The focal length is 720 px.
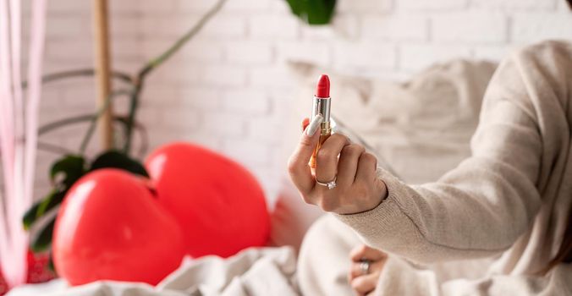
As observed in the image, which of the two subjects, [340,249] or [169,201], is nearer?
[340,249]

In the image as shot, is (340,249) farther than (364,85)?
No

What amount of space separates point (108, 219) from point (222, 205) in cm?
28

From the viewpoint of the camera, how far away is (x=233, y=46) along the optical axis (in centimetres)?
225

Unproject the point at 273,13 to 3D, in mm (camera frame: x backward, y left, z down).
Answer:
(-2127, 36, -399)

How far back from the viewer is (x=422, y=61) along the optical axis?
5.97ft

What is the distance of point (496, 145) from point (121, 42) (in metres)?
1.71

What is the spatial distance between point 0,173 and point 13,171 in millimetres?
619

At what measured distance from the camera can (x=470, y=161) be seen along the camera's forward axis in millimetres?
998

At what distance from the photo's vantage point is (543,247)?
1.06 m

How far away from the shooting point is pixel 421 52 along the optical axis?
1816mm

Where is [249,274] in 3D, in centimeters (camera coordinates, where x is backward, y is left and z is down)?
(-118, 6, 21)

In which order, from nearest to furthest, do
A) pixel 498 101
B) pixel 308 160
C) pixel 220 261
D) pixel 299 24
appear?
pixel 308 160, pixel 498 101, pixel 220 261, pixel 299 24

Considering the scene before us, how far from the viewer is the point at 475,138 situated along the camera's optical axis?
1.08 meters

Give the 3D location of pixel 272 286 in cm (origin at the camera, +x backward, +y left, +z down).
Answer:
(-115, 2, 22)

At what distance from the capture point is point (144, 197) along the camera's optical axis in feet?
4.62

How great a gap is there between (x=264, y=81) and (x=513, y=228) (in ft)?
4.28

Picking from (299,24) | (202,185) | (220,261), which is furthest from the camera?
(299,24)

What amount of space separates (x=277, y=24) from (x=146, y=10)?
535 millimetres

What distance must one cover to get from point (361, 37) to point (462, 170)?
1012mm

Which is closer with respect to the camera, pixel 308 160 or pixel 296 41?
pixel 308 160

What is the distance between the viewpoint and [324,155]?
0.68 meters

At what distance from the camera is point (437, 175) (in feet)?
4.46
